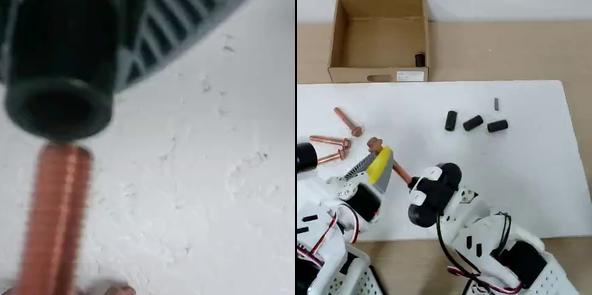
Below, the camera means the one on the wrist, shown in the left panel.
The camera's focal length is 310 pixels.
Estimate depth: the surface at <189, 264>. No need to be exact. Reply in plain English.
=> 218 mm or so.
What's the length of the vector from the surface at <189, 264> to the surface at <168, 265>? No need to be exact. Reply in plain English.
=> ~14 mm
Range to the surface at <137, 273>? No need to be exact. Reply in plain English.
=> Roughly 214 mm from the viewpoint.
From where this photo was taken, how far away is the surface at <150, 257>? No need to be exact. Reply in plain English.
=> The camera is 220 mm from the surface at <150, 257>.
